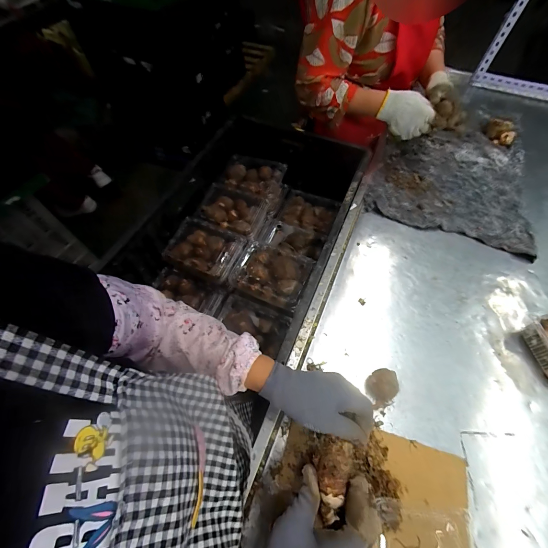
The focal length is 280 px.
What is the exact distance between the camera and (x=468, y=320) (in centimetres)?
55.0

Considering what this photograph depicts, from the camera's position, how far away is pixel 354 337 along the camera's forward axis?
1.740 feet

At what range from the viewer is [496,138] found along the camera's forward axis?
772 millimetres

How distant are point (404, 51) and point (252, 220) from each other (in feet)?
1.577

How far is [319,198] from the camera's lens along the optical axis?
79.9 centimetres

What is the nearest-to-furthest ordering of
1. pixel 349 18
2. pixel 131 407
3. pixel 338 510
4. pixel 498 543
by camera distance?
1. pixel 131 407
2. pixel 338 510
3. pixel 498 543
4. pixel 349 18

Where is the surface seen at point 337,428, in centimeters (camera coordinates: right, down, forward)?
(7.6, 18.2, 32.9)

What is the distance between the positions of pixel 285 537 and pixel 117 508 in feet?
0.636

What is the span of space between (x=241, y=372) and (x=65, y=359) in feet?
0.670

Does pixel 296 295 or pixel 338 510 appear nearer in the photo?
pixel 338 510

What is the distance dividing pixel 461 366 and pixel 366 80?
2.135ft

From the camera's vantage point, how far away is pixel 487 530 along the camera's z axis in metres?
0.399

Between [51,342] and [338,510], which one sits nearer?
[51,342]

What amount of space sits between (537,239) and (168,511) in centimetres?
84.0

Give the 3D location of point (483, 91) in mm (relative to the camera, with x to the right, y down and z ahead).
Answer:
(701, -612, 933)

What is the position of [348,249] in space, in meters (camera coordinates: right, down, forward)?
(0.168, -0.055, 0.634)

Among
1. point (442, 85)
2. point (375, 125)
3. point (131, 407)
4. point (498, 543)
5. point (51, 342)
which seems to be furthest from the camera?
point (375, 125)

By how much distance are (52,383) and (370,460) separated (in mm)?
444

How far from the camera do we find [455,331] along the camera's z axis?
1.759 ft

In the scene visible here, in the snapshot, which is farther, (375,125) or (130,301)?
(375,125)

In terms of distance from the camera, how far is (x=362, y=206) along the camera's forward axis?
2.254 ft

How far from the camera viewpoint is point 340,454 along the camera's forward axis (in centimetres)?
31.1

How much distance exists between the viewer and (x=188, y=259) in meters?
0.645
